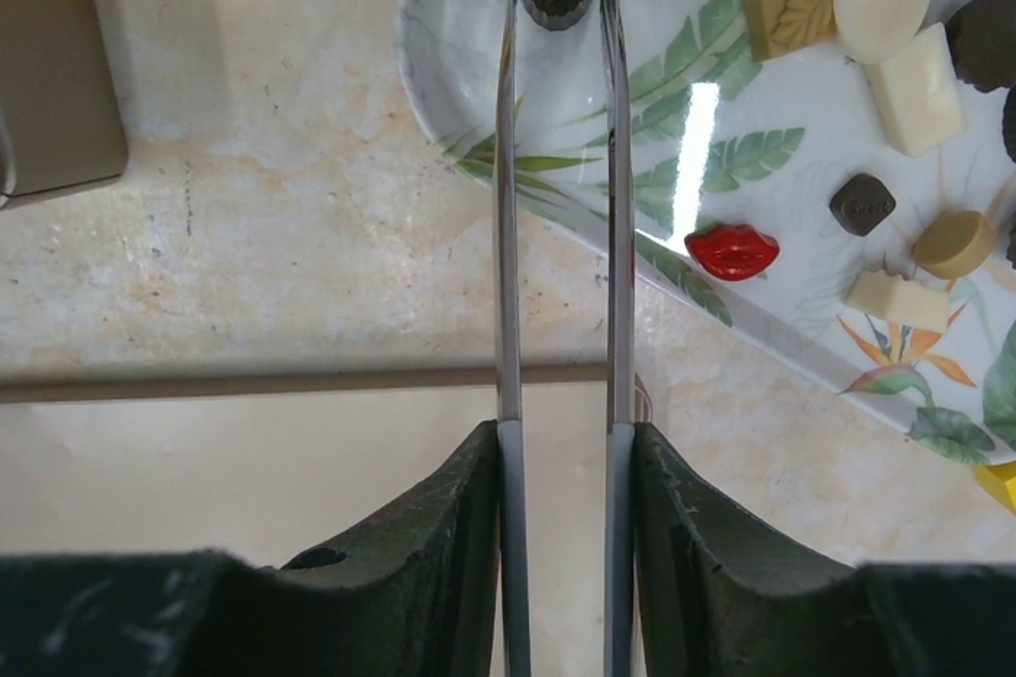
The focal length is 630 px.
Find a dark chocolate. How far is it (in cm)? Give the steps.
Location: (861, 203)
Endpoints: (840, 224), (883, 185)
Span in the image = sqrt((883 - 840)^2 + (224 - 185)^2) = 58 px
Real span: about 2.0 cm
Depth = focal length * real span / span in the image = 630 * 2.0 / 58 = 21.7 cm
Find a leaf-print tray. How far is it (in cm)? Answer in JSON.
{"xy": [755, 135], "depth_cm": 21.5}
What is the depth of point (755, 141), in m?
0.22
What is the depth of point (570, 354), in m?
0.24
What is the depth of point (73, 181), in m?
0.18
